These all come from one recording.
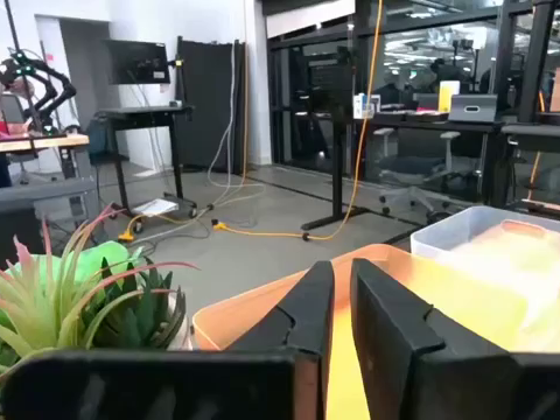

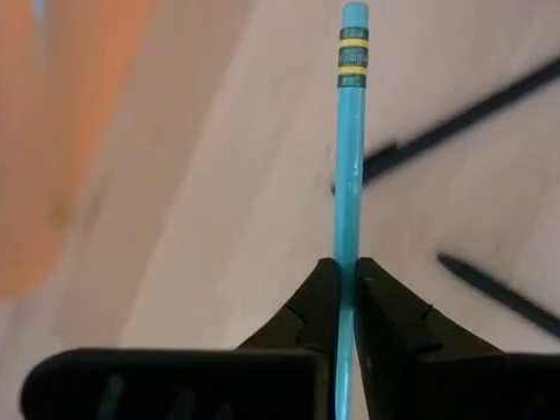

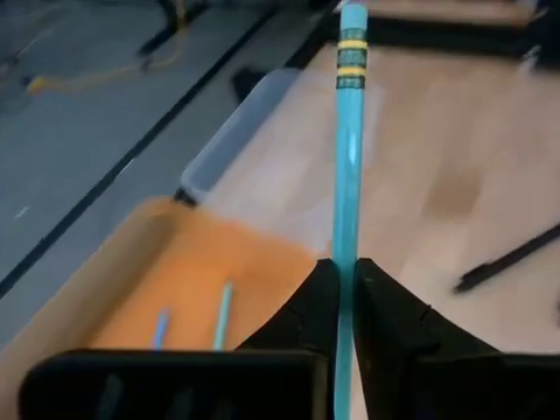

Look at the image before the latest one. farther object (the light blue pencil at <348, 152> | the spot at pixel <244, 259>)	the spot at pixel <244, 259>
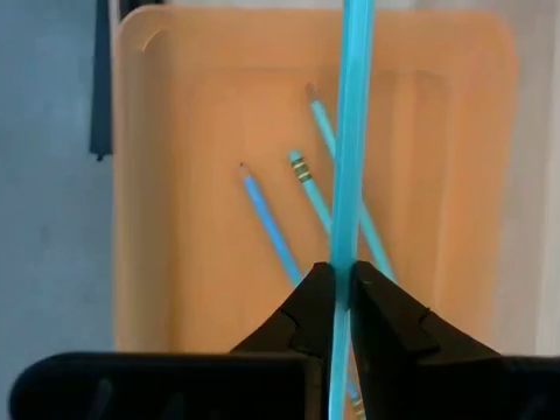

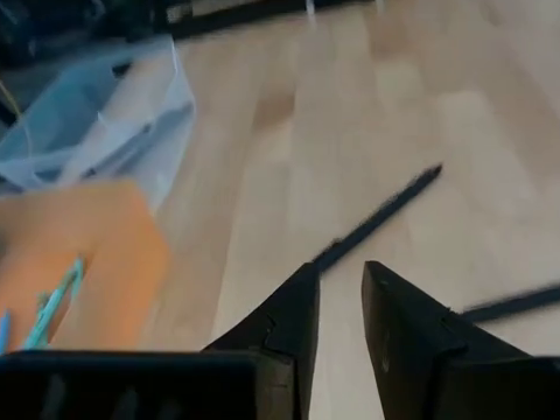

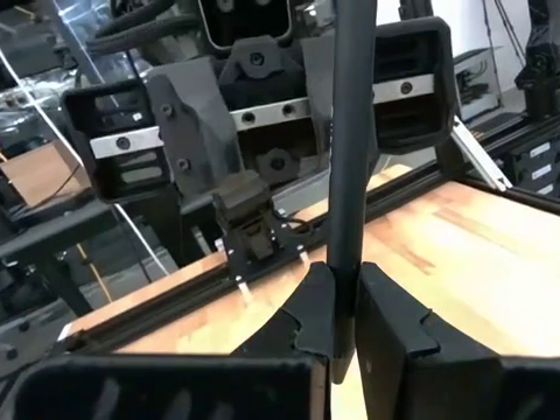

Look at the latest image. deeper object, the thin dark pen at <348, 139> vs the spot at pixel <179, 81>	the spot at pixel <179, 81>
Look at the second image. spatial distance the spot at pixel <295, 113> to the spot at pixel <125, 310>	16 cm
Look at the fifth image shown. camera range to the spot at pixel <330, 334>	23 cm
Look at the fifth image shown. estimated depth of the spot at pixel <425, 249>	24 cm
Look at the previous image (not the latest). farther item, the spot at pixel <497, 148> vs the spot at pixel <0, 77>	the spot at pixel <0, 77>
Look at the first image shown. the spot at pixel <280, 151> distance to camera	496 cm
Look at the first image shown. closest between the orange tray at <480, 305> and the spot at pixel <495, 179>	the orange tray at <480, 305>
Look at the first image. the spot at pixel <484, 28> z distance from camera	284 cm
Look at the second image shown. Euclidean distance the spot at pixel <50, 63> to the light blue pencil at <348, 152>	23 cm
